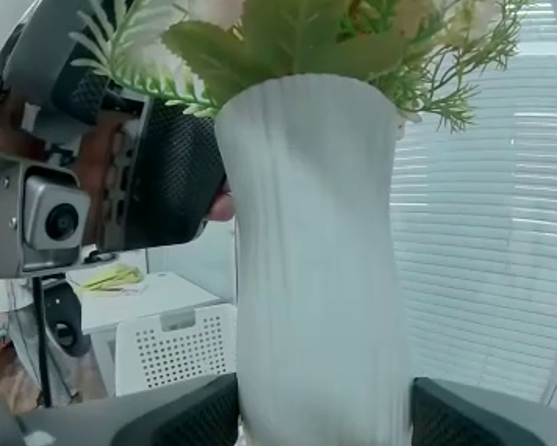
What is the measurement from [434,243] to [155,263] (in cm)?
237.9

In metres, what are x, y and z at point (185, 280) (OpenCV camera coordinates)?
(-0.596, 0.346, 1.460)

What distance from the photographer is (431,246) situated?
0.442 meters

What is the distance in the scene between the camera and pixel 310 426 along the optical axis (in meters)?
0.057

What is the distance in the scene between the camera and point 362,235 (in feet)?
0.229

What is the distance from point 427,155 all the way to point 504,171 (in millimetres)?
167

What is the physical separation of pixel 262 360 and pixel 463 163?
0.528m

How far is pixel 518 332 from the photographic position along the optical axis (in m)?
0.273

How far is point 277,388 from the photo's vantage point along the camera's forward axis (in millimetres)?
64

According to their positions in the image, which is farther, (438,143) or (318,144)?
(438,143)

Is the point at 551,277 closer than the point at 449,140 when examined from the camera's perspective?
Yes

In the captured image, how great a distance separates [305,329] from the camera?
0.065 metres

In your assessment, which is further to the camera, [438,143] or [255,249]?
[438,143]

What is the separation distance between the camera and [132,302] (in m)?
1.013

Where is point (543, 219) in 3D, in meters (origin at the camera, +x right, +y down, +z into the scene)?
(0.467, -0.032, 0.265)

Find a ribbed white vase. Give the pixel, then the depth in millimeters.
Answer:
(309, 312), 66 millimeters

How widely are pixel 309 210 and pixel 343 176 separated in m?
0.016

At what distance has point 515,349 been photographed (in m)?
0.270
